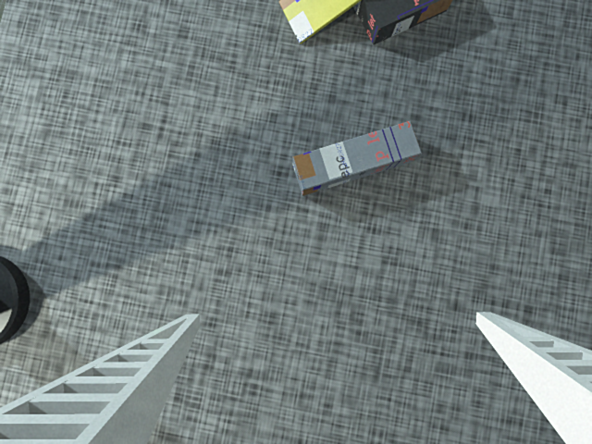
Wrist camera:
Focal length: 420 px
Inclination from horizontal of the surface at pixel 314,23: 25 degrees
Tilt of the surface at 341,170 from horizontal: 0 degrees
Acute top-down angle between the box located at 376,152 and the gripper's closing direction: 17 degrees
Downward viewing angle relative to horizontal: 84 degrees
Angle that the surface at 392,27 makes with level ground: 89 degrees
